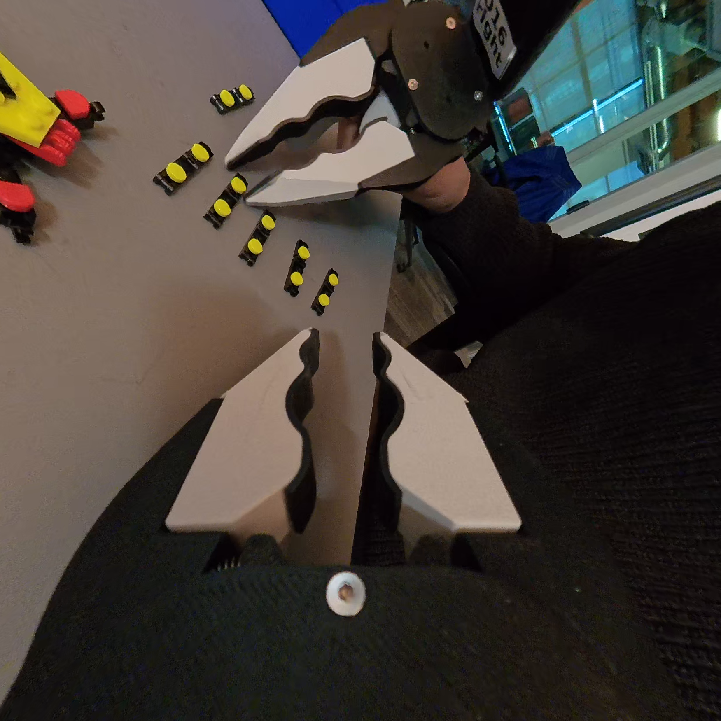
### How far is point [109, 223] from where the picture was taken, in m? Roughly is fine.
about 0.13 m

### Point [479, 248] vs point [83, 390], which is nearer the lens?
point [83, 390]

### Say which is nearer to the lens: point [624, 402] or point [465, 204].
point [624, 402]

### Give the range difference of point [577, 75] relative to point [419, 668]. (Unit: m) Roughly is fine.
about 4.41 m

